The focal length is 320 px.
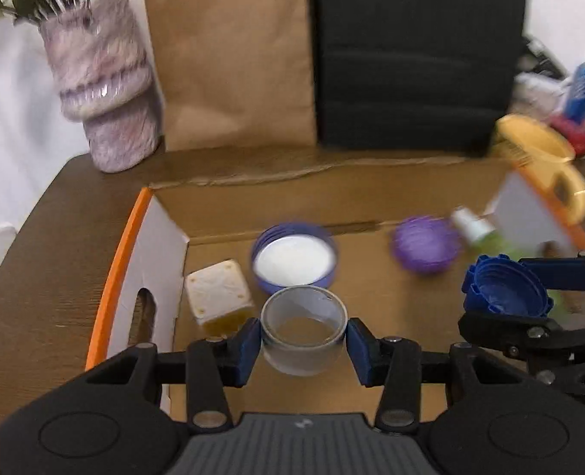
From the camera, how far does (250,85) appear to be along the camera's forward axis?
0.35 meters

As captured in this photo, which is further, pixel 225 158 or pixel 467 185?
pixel 225 158

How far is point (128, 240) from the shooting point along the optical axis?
0.19 metres

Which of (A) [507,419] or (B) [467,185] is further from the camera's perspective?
(B) [467,185]

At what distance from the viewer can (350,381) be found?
19.0cm

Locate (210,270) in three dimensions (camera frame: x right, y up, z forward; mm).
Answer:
(-57, -23, 219)

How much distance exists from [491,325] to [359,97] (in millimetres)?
298

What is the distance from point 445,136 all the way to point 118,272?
383 millimetres

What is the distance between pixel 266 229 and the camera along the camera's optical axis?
276 millimetres

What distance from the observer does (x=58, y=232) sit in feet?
1.03

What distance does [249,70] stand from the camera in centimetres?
34.0

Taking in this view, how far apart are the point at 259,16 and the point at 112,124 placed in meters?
0.22

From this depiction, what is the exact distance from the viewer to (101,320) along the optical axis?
149 mm

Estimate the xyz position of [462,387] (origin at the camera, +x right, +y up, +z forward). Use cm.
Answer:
(4.1, -3.7, 6.4)

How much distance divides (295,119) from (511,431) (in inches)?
14.92

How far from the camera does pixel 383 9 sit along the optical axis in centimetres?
26.0

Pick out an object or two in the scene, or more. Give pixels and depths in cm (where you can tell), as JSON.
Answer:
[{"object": "cardboard box", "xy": [238, 200], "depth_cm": 25.4}, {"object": "clear ring", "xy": [304, 332]}]

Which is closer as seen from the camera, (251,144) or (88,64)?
(88,64)
